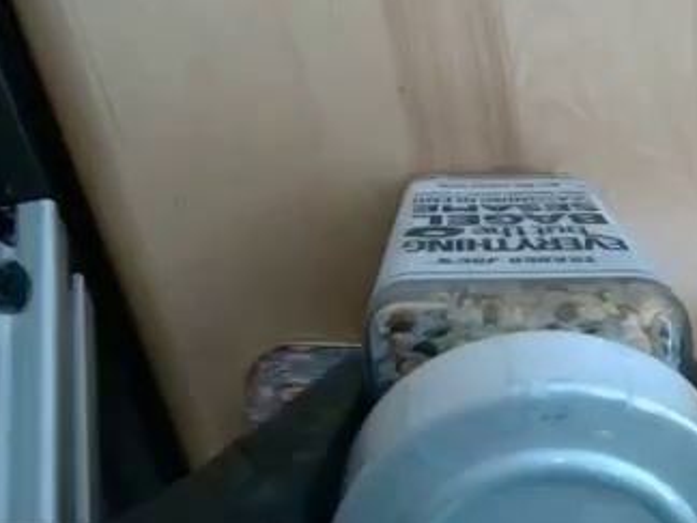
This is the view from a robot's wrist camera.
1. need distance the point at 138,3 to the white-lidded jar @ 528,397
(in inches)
approximately 4.9 inches
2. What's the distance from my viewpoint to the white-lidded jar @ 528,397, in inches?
approximately 2.5 inches
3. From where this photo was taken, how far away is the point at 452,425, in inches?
approximately 2.5 inches
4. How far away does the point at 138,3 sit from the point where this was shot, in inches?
approximately 5.9 inches
